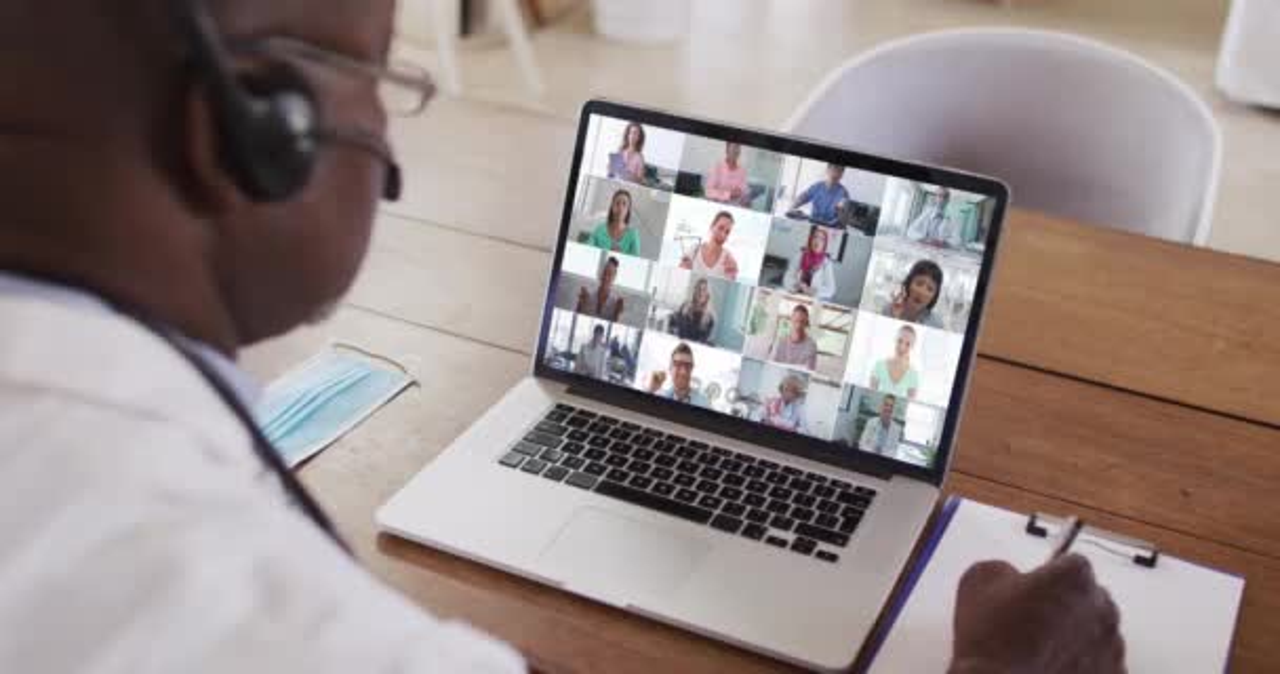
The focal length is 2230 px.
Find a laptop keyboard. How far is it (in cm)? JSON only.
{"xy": [693, 481], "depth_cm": 168.6}
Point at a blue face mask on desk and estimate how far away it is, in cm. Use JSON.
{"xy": [323, 403], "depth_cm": 177.9}
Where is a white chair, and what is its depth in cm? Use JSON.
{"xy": [1034, 123], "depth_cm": 244.2}
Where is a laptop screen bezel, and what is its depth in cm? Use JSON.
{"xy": [740, 424], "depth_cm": 174.0}
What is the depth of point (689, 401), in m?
1.752
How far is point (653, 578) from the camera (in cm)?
158.0
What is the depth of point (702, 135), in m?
1.752
